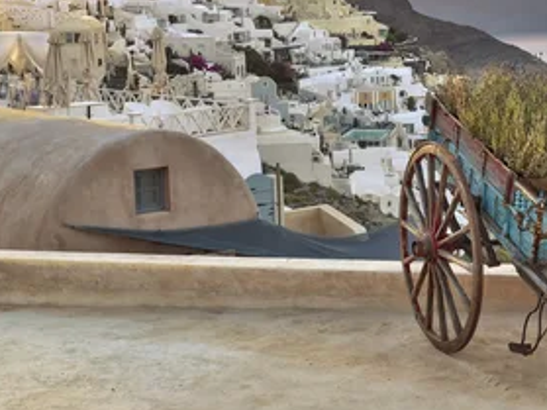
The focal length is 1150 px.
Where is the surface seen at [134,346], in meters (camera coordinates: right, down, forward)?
(-0.64, 0.65, 5.51)

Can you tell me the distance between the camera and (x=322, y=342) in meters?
5.40

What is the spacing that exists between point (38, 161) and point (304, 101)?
5538cm

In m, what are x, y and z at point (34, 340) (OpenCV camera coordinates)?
(-1.14, 0.65, 5.73)

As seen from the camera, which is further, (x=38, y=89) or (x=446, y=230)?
(x=38, y=89)

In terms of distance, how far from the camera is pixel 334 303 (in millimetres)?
5927

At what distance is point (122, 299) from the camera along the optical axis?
626 cm

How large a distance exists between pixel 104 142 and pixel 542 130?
6.01 meters

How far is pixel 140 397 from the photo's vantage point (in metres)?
4.80

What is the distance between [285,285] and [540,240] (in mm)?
1828

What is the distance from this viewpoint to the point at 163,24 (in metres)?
78.0

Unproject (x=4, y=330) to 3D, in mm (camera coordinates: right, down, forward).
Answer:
(-1323, 617, 5924)

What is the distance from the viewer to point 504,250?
4.91 m

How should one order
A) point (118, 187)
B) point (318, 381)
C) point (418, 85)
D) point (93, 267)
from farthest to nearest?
point (418, 85) → point (118, 187) → point (93, 267) → point (318, 381)

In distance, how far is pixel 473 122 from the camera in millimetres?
5169

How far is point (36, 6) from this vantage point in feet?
204

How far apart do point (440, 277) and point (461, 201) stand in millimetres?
385

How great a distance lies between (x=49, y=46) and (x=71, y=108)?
39.7 feet

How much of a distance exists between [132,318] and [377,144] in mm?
47976

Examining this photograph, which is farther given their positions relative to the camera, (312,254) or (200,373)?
(312,254)

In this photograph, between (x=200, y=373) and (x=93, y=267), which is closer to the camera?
(x=200, y=373)

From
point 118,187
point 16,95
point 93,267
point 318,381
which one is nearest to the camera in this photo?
point 318,381

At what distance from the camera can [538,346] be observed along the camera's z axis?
5066 millimetres
